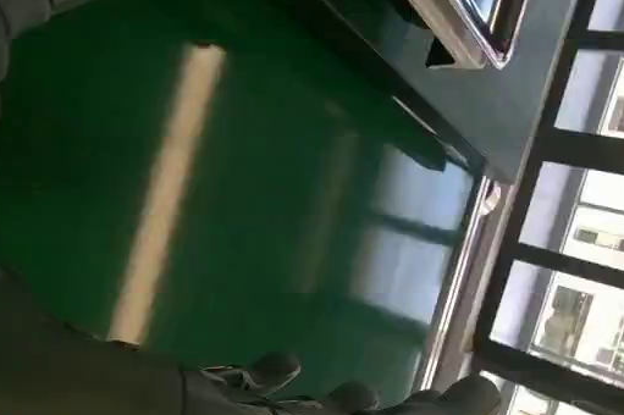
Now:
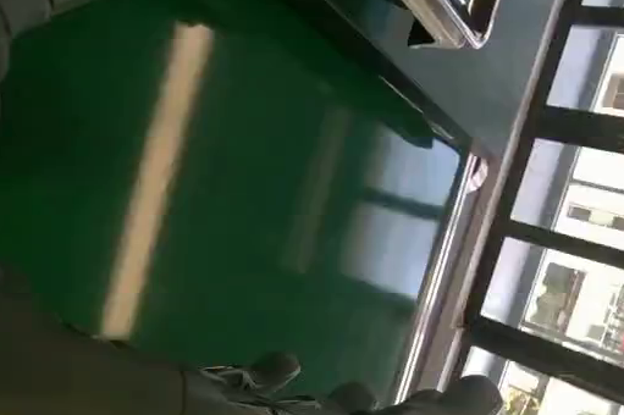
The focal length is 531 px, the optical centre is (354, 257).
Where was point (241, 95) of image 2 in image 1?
[253, 115]
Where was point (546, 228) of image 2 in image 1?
[554, 251]
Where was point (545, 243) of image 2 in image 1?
[553, 266]
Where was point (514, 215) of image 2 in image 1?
[522, 238]
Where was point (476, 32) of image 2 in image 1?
[498, 52]
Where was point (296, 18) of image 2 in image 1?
[309, 38]
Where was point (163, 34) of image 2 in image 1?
[173, 57]
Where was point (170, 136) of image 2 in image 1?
[180, 156]
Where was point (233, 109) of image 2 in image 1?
[245, 129]
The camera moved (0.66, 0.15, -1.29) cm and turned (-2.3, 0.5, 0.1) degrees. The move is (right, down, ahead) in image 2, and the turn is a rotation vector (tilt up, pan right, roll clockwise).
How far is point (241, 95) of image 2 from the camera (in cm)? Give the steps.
Same point in image 1: (253, 115)
Lens distortion: small
With the camera's turn undone = (253, 115) rotated by (2.3, -0.5, -0.1) degrees = (247, 92)
Disparity in x = 247 − 241 = 6 px, too small to triangulate
Depth by eye ≈ 39.7 cm
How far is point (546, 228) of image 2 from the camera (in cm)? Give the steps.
Same point in image 1: (554, 251)
Lens distortion: small
With the camera's turn undone = (554, 251) rotated by (2.3, -0.5, -0.1) degrees = (549, 229)
Disparity in x = 549 − 546 = 3 px, too small to triangulate
Depth by eye ≈ 332.8 cm
